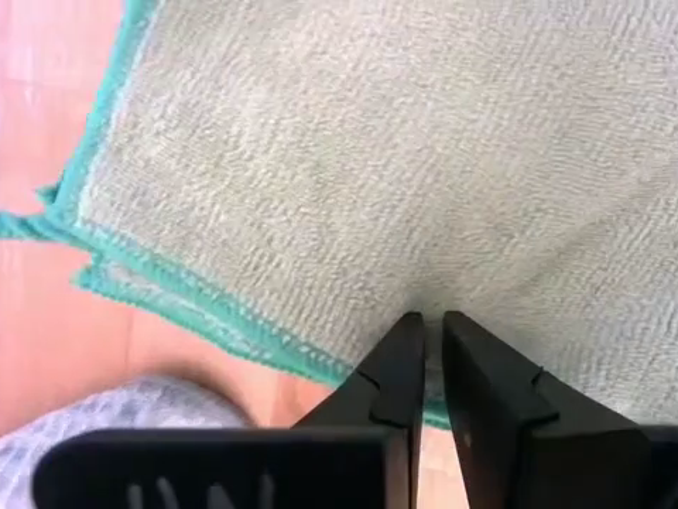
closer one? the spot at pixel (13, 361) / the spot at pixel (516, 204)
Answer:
The spot at pixel (516, 204).
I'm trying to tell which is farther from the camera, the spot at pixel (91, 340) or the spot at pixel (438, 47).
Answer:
The spot at pixel (91, 340).
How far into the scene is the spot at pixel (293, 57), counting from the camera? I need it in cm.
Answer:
11.6 centimetres.
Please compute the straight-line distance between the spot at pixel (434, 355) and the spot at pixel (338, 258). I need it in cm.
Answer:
3.5 centimetres.
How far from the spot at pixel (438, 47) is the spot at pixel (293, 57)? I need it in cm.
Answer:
3.6 centimetres.
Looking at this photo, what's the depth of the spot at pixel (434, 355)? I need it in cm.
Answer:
11.3 centimetres.
